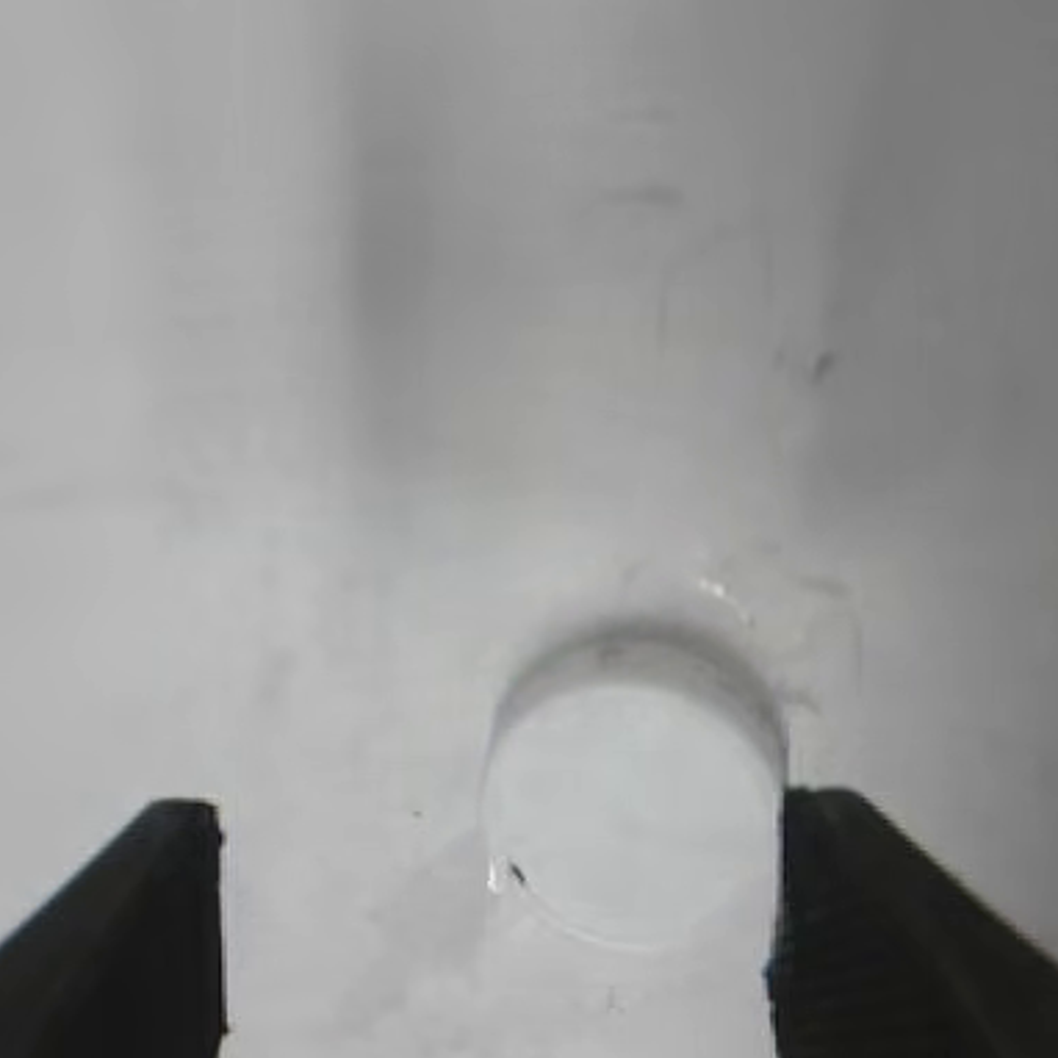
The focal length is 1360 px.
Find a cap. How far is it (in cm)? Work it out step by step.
Position in the image: (630, 790)
Opposite edges: (621, 944), (643, 637)
Size in pixels = sqrt((643 - 621)^2 + (944 - 637)^2) = 308 px
Physical size ≈ 4.0 cm
Distance = focal length * physical size / size in pixels = 1360 * 4.0 / 308 = 17.7 cm
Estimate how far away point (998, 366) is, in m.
0.148
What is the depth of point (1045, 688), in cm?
16.1
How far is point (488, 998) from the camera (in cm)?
19.0
